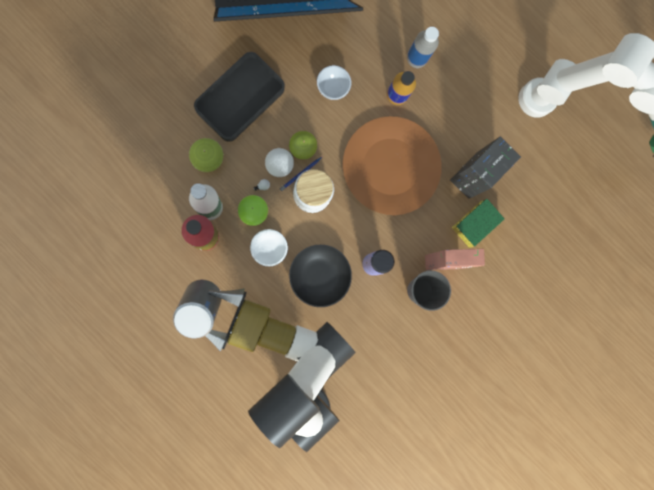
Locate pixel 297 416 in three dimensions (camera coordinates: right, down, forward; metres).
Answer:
(-0.049, 0.282, 1.015)

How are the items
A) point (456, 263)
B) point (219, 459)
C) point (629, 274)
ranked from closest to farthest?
1. point (456, 263)
2. point (219, 459)
3. point (629, 274)

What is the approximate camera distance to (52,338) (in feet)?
4.589

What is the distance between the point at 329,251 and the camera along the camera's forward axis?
4.748ft

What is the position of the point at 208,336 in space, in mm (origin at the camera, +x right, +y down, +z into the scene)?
(-228, 176, 1188)

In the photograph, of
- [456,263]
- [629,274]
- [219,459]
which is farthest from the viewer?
[629,274]

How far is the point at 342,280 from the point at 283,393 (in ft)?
1.555

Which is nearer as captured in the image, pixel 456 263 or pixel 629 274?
pixel 456 263

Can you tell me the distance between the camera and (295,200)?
1.449 m

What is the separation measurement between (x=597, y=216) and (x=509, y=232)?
230mm

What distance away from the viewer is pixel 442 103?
1526 millimetres

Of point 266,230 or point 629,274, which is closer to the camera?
point 266,230

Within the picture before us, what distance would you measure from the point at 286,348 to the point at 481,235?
1.889ft

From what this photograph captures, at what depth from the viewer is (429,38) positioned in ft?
4.546

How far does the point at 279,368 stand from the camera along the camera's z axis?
4.721ft

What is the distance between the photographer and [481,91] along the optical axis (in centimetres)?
153.8

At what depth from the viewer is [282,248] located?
145.1 cm

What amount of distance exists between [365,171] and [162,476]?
84.7 centimetres

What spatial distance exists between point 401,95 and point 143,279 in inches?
29.08

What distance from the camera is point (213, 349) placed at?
4.688 feet

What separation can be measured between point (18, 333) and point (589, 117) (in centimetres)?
146.8

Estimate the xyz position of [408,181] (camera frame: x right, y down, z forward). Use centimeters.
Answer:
(19.8, -15.4, 149.8)
